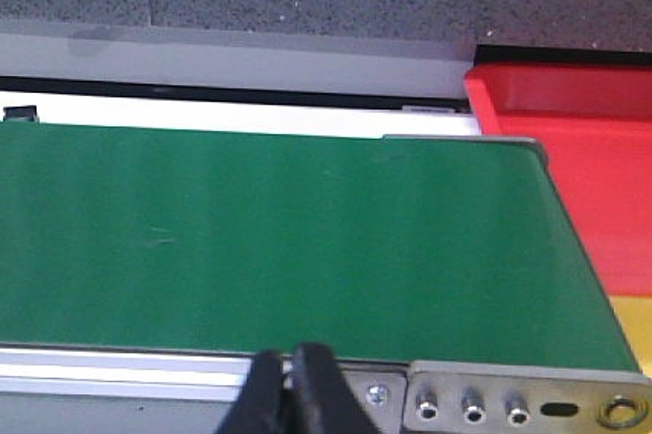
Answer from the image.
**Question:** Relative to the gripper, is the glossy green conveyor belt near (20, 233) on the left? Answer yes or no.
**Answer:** Yes

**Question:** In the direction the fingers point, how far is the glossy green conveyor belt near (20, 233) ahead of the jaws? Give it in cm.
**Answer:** Approx. 17.2 centimeters

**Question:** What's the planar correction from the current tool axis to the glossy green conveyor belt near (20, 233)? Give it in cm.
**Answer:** Left by 10.8 centimeters and down by 4.4 centimeters

